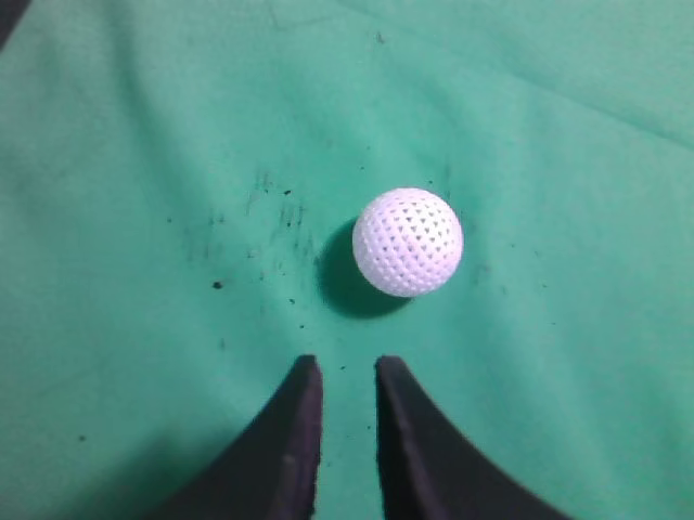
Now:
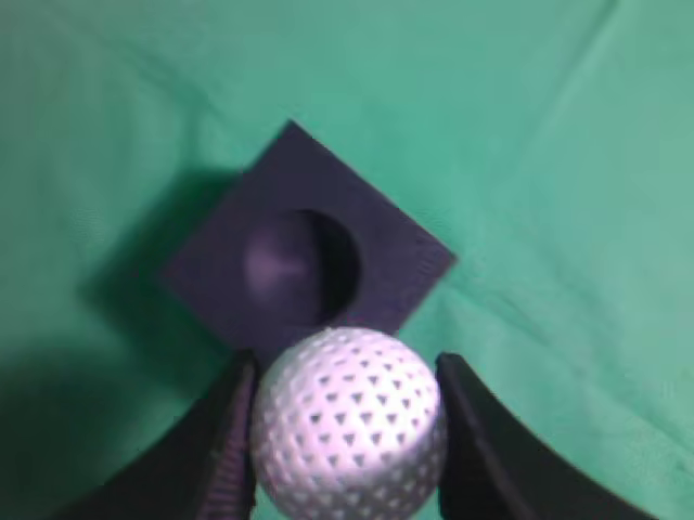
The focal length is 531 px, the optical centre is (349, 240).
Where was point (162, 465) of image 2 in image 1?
on the gripper
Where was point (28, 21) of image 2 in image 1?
out of view
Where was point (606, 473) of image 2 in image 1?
[337, 97]
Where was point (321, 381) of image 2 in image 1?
moved
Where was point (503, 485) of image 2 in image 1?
on the gripper
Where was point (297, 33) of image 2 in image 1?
out of view
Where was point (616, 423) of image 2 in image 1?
[341, 40]
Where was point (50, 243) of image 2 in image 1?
out of view
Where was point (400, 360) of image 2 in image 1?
moved
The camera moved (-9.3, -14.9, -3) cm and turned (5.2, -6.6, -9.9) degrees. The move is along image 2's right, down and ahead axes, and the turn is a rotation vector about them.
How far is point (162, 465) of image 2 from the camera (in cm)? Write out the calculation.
In image 1: it moves with the camera, so can't triangulate
Depth ≈ 7.4 cm
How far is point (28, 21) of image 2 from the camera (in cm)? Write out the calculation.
In image 1: out of view, so can't triangulate
Depth ≈ 32.5 cm
